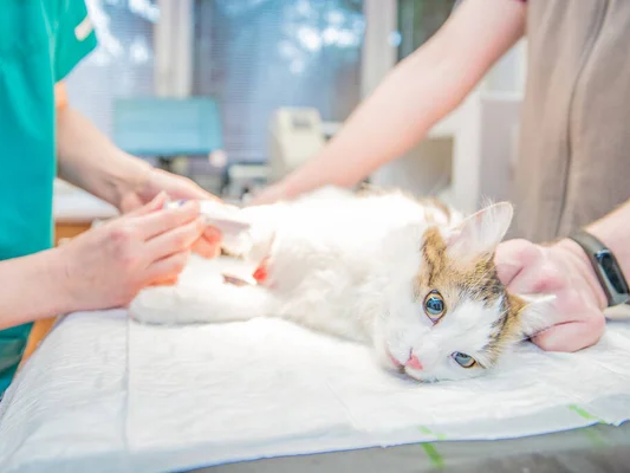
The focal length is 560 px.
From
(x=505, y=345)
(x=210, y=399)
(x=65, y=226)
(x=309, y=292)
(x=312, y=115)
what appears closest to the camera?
(x=210, y=399)

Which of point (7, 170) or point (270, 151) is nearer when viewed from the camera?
point (7, 170)

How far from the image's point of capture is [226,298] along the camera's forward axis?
0.65 m

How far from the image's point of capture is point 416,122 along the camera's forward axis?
35.2 inches

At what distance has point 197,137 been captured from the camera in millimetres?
2035

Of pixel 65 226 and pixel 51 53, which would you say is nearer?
pixel 51 53

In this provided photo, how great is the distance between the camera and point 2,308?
538 mm

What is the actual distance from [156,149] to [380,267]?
4.97 feet

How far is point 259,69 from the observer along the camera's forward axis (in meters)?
2.41

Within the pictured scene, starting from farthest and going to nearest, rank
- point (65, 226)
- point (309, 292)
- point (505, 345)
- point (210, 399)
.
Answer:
point (65, 226) > point (309, 292) > point (505, 345) > point (210, 399)

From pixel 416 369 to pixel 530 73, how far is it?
0.63 m

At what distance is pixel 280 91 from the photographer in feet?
7.99

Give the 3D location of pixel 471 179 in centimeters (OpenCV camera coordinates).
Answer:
(37, -14, 132)

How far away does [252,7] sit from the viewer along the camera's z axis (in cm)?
233

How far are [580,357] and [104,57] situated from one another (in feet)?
6.57

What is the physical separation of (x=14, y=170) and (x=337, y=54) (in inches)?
77.3

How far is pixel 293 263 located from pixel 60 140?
17.2 inches

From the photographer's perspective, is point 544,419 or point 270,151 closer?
point 544,419

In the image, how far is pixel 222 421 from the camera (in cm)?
36

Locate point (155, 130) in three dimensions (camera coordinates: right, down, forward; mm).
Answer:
(-575, -381, 2008)

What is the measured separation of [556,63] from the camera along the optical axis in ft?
2.75

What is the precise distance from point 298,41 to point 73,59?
1.67m

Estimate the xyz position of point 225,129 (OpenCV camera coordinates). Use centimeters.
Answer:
(-38, -46, 238)
